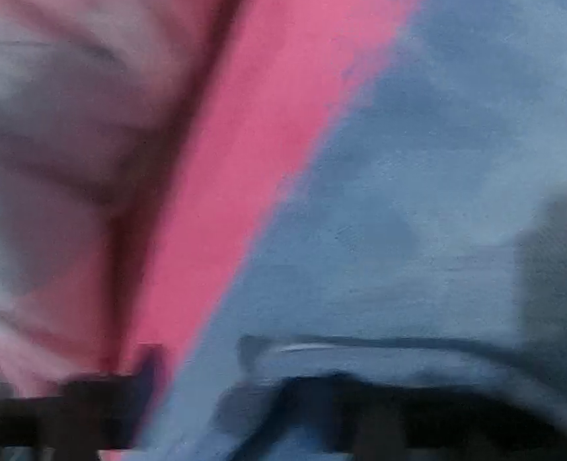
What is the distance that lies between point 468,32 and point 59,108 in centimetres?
13.8

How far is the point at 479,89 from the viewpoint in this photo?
0.108 m

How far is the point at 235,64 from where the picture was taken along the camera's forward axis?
7.16 inches

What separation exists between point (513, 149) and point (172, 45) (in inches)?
5.37

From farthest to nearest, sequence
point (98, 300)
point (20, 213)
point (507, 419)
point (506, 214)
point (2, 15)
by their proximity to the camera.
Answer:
point (98, 300)
point (20, 213)
point (2, 15)
point (506, 214)
point (507, 419)

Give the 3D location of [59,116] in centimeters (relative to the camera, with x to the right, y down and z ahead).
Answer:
(-8.2, -4.3, 16.4)

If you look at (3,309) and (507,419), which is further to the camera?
(3,309)

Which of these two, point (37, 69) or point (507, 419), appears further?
point (37, 69)

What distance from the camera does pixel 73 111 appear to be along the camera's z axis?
167mm

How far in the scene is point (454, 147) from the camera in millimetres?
112

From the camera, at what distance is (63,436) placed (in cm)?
6.7

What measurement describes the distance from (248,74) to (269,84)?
1.4cm

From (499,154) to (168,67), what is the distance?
0.134 m

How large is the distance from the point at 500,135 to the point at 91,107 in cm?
14.1

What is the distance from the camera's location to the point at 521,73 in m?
0.099

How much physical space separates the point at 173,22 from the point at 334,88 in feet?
0.257

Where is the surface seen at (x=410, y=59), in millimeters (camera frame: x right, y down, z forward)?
(34, -45, 122)

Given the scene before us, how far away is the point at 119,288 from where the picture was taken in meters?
0.245

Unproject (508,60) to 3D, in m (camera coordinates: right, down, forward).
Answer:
(0.053, -0.040, 0.101)

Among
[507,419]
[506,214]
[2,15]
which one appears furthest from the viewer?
[2,15]

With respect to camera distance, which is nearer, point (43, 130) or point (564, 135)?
point (564, 135)

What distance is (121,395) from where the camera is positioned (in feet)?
0.286

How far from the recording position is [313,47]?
0.490 ft
